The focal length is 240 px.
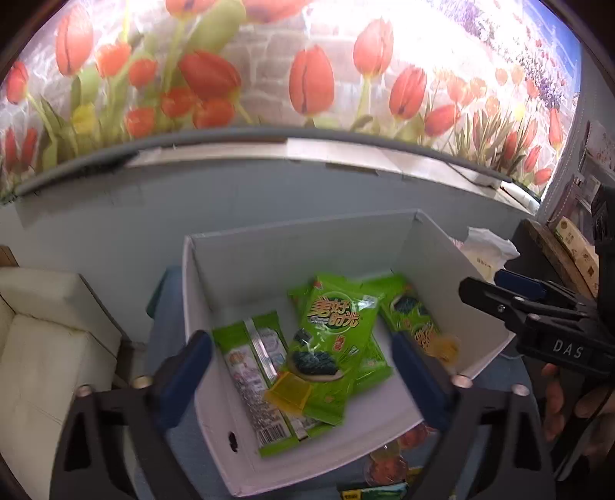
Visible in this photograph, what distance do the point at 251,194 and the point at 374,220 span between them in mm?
200

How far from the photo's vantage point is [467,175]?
442 mm

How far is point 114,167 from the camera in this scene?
275mm

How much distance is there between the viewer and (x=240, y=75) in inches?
8.27

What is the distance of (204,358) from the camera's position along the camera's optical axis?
9.5cm

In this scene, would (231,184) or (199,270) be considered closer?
(199,270)

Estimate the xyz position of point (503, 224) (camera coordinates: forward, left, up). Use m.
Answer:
(0.457, -0.534, 0.111)

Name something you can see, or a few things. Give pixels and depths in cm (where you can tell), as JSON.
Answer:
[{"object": "open white box", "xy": [214, 292], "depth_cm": 25.4}, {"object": "yellow jelly cup", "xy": [289, 392], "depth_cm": 19.2}, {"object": "white sofa", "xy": [45, 337]}]

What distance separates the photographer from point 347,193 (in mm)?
377

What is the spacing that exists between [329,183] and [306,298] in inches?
7.54

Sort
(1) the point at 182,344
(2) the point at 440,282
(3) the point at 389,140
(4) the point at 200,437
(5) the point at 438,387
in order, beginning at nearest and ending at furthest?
(5) the point at 438,387 → (4) the point at 200,437 → (1) the point at 182,344 → (2) the point at 440,282 → (3) the point at 389,140

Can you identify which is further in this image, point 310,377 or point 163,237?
point 163,237

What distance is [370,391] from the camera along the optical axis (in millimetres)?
228

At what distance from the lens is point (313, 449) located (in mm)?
181

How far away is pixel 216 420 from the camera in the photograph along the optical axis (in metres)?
0.13

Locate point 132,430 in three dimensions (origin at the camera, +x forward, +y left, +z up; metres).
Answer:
(0.043, 0.051, -0.049)

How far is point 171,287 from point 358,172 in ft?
1.10

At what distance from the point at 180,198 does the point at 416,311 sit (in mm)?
401
